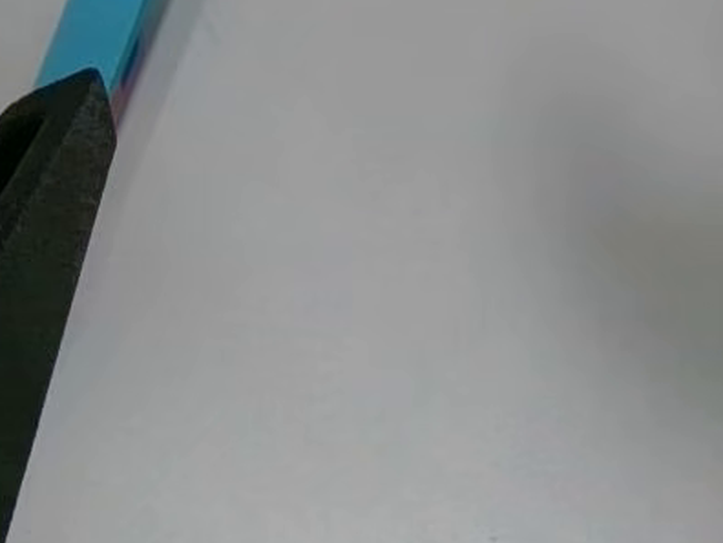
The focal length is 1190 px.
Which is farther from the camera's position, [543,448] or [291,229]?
[291,229]

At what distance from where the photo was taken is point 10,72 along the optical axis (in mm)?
320

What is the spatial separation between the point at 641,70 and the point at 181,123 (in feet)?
0.383

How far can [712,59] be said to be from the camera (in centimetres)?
27.6

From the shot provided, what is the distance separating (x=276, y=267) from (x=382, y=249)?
0.027 metres

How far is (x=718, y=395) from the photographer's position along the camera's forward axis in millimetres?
267

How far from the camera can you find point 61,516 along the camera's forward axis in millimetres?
303

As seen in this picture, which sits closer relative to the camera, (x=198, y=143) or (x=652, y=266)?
(x=652, y=266)

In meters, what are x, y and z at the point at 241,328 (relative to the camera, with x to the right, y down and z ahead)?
(-0.028, 0.013, 0.296)

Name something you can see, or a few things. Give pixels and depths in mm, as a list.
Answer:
- lone blue bar (103, 2): 301 mm

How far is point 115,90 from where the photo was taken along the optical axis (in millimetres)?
305

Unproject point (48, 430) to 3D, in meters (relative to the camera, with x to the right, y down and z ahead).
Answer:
(-0.076, 0.038, 0.306)

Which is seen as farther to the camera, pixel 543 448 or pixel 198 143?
pixel 198 143

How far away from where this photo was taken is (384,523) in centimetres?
28.3

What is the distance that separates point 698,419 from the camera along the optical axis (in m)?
0.268

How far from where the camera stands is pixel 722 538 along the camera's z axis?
26.4 centimetres

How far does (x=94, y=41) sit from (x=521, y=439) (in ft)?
0.471
